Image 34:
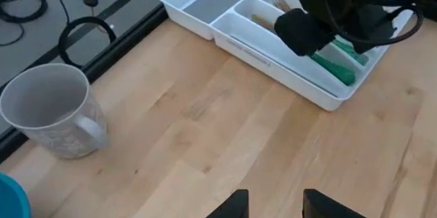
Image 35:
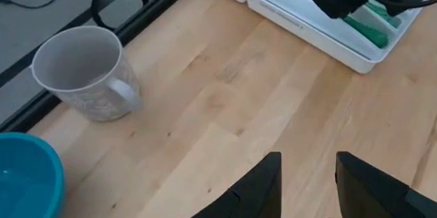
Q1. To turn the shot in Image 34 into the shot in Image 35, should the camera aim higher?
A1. no

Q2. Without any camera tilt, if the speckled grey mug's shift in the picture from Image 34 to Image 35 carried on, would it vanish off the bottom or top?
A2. top

